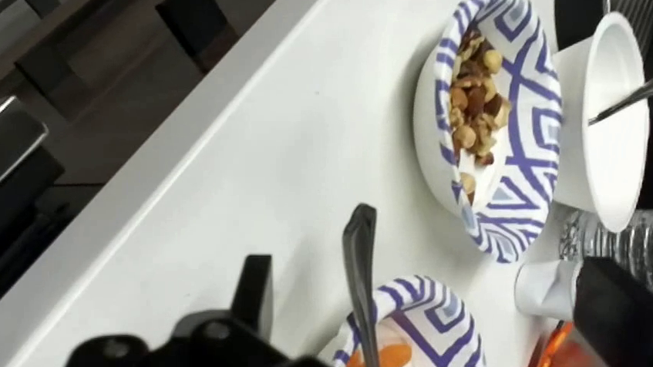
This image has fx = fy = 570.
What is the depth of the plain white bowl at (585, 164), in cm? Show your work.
Real size ≈ 13.3 cm
Opposite edges: (601, 221), (602, 18)
Apparent size = √((602 − 601)² + (221 − 18)²) = 203 px
Distance = focal length × real size ÷ apparent size = 570 × 13.3 ÷ 203 = 37.3 cm
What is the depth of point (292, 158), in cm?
23.9
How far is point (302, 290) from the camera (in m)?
0.246
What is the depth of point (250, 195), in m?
0.223
